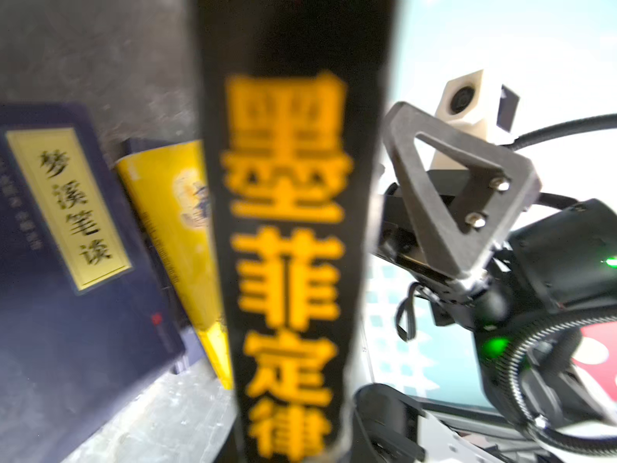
The spot at pixel (440, 245) and the spot at pixel (185, 356): which is further from the camera?
spot at pixel (185, 356)
Any idea how far the spot at pixel (583, 275) is from the spot at pixel (2, 83), in mm? Number only.
373
what depth is the spot at pixel (583, 275) at
In mm, please. Number only.
173
How much distance separates the camera from the spot at pixel (71, 374), in mm? Number only.
149
